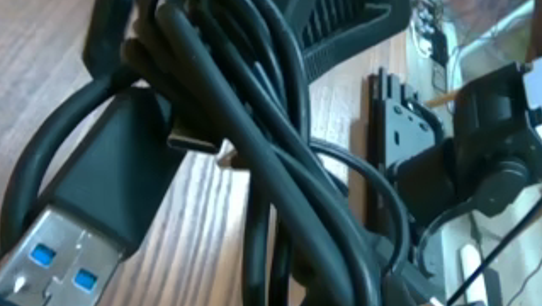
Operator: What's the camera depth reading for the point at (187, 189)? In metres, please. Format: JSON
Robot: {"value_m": 0.373}
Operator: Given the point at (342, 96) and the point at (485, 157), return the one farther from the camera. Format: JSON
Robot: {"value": "point at (342, 96)"}
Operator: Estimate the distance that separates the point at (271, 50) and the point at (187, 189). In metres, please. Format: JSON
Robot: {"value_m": 0.269}
